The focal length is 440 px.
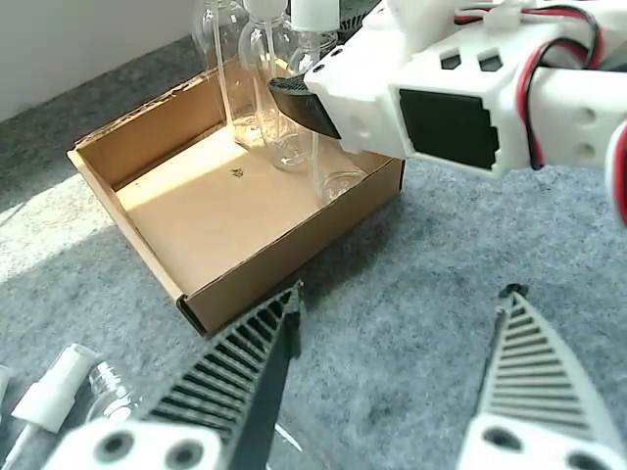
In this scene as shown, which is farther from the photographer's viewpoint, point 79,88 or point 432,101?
point 79,88

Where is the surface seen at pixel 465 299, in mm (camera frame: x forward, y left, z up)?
(233, -80, -34)

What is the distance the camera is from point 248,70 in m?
0.265

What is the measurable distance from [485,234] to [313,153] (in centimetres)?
12.0

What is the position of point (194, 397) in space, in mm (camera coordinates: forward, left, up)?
(90, 24, -33)

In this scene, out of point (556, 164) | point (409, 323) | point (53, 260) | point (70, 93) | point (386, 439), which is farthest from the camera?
point (70, 93)

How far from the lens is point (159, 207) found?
0.300 m

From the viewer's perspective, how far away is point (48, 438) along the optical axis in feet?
0.719

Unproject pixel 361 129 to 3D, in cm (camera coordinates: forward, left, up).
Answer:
(16.9, -1.8, 4.0)

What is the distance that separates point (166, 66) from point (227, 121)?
13.1 centimetres

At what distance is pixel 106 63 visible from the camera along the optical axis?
0.410 metres

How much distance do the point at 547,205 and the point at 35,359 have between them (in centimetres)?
30.4

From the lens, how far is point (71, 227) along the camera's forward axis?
303mm

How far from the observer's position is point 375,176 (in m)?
0.248

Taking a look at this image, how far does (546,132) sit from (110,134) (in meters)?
0.271

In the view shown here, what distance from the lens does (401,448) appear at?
0.196m

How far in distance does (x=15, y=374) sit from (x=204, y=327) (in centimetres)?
11.1

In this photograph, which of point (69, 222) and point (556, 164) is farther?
point (69, 222)

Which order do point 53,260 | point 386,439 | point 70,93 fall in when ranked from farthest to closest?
point 70,93, point 53,260, point 386,439

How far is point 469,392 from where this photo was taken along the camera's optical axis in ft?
0.675

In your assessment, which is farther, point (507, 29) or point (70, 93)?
point (70, 93)

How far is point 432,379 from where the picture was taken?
211 mm

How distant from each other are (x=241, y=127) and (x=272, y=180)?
0.188ft
